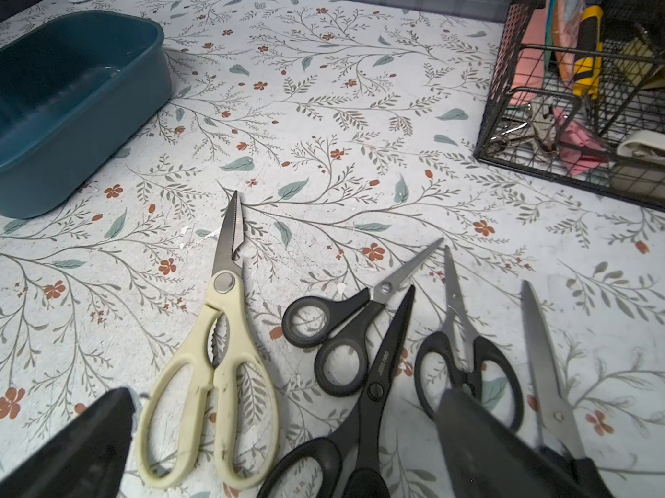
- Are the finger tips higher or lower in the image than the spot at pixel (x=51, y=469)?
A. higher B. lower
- A. higher
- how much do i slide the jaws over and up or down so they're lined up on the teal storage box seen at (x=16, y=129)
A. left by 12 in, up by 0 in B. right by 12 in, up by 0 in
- A. left by 12 in, up by 0 in
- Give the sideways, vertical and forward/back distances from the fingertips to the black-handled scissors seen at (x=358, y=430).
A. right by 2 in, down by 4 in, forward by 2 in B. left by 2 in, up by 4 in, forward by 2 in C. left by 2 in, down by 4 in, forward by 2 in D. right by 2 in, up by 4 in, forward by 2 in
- A. right by 2 in, down by 4 in, forward by 2 in
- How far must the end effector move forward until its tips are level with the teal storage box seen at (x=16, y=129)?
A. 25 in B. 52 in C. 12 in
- C. 12 in
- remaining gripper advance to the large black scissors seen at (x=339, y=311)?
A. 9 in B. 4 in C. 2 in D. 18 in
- B. 4 in
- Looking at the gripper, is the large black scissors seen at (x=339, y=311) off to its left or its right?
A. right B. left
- A. right
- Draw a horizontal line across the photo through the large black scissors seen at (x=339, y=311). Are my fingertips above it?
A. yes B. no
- B. no
